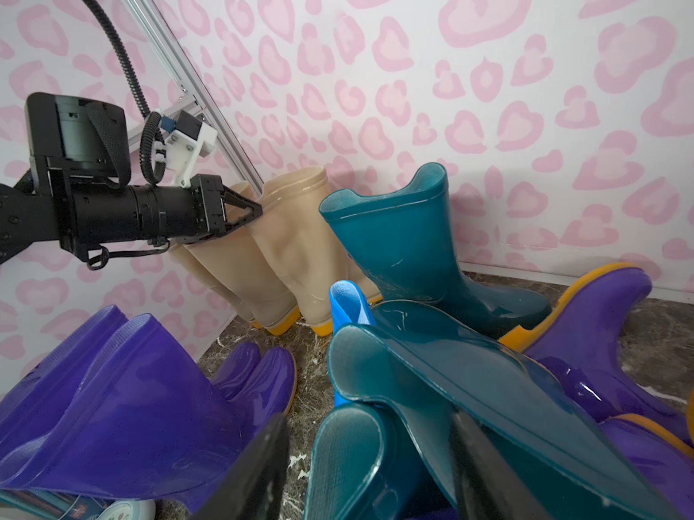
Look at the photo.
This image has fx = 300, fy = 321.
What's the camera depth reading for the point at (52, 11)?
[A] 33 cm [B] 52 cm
B
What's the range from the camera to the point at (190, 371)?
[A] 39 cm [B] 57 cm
A
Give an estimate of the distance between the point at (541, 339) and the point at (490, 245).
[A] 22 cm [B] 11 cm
A
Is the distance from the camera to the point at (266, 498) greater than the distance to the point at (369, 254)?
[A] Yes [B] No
B
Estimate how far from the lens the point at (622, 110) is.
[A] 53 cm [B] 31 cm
B
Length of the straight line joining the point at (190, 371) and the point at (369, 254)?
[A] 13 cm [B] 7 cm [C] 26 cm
C
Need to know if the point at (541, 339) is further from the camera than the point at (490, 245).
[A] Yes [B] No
B
